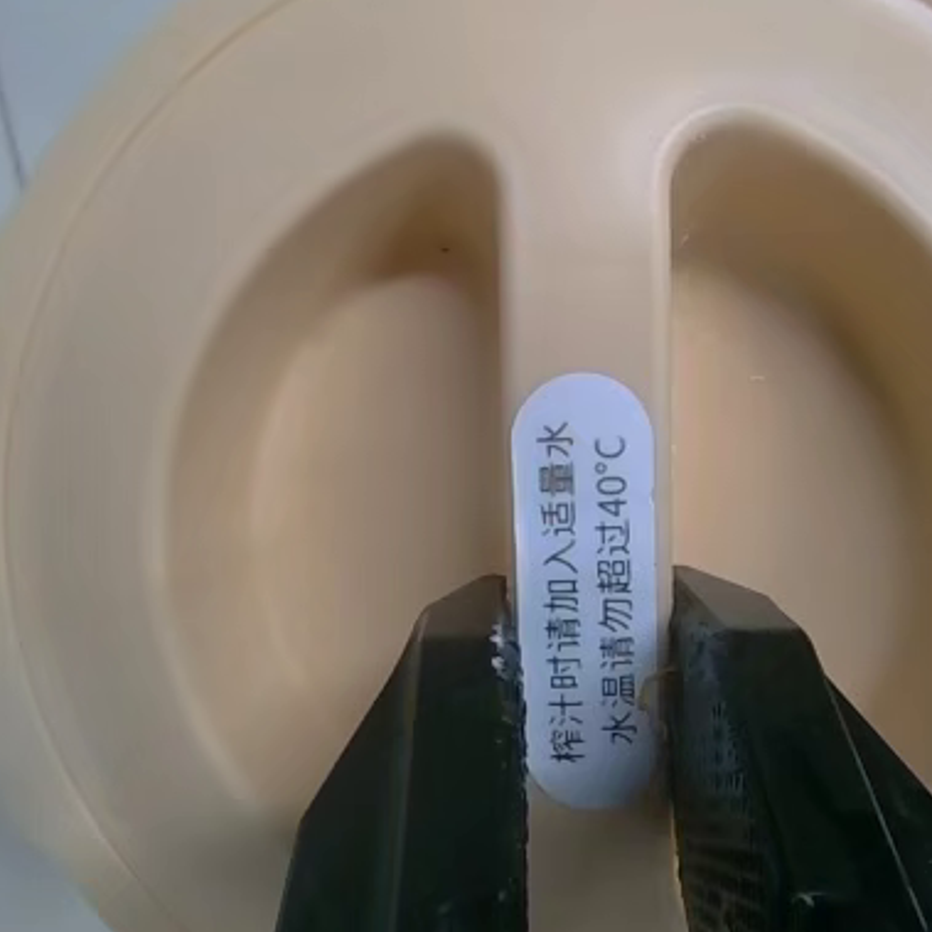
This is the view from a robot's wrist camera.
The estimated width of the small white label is 13 millimeters.
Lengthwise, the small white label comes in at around 40 millimeters.
